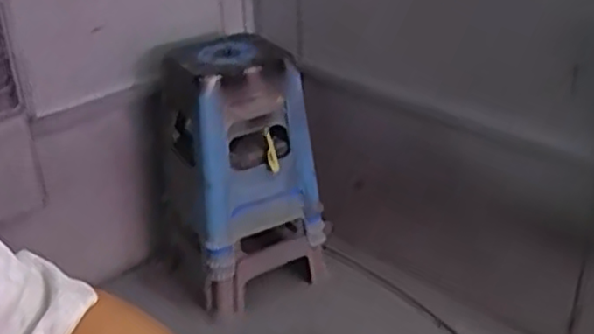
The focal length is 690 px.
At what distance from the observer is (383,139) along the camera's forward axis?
162.5 cm

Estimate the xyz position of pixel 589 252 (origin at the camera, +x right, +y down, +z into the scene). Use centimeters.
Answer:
(65.4, 19.1, 155.0)

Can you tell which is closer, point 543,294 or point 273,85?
point 273,85

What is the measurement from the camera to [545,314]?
1.718 m

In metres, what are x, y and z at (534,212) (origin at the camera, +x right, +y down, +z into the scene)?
(0.538, 0.104, 1.568)

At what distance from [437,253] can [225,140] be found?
63.5 cm

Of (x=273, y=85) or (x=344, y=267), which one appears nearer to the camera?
(x=273, y=85)

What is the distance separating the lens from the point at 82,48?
163.0cm

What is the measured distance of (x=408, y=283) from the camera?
1.881 m

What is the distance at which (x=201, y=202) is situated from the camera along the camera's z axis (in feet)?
5.381

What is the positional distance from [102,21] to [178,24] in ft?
0.568

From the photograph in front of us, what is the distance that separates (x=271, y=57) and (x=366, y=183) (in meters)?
0.442

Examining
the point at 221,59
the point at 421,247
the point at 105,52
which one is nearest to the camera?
the point at 221,59

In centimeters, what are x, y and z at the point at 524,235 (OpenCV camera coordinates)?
(52.8, 15.9, 160.9)

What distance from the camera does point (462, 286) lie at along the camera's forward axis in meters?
1.806

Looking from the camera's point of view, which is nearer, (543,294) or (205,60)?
(205,60)

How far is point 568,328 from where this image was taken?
5.581 feet

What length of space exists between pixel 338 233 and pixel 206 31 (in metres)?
0.699

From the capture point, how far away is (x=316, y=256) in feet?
6.180

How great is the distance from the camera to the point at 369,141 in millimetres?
1646

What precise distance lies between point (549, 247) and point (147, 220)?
965 millimetres

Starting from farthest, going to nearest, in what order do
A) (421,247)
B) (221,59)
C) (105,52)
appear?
(421,247), (105,52), (221,59)

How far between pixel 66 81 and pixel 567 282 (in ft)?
4.207
